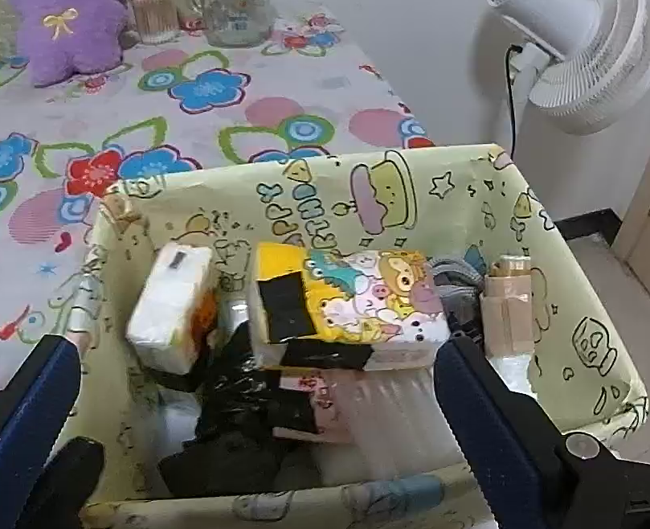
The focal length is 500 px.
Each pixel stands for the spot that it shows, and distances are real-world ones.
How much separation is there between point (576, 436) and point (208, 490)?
13.6 cm

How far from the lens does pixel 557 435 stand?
80 mm

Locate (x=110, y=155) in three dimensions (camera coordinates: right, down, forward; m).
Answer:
(-0.185, -0.093, 0.393)

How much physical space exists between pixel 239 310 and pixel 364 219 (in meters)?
0.084

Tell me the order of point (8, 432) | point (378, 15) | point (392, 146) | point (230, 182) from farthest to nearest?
point (378, 15) → point (392, 146) → point (230, 182) → point (8, 432)

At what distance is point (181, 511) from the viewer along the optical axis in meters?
0.119

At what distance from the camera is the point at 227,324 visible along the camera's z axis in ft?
0.825

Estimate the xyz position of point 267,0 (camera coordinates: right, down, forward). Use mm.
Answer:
(-61, -307, 518)

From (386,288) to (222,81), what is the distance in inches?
14.45

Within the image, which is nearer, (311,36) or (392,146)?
(392,146)

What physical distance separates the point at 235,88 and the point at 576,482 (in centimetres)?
46.9

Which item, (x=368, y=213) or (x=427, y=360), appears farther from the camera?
(x=368, y=213)

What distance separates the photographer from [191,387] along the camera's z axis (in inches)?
8.21

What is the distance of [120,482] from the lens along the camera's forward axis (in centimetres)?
15.8

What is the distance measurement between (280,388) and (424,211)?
0.370 ft

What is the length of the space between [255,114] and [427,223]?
0.242 metres

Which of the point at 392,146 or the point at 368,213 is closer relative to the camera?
the point at 368,213

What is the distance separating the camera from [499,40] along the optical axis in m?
0.779

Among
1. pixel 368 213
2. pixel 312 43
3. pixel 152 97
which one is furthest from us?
pixel 312 43

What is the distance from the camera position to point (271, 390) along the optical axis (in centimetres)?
21.3

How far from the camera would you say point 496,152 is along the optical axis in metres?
0.233

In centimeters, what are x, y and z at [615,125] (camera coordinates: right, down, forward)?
(71.1, -30.6, 101.0)

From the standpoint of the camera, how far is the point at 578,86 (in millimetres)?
597
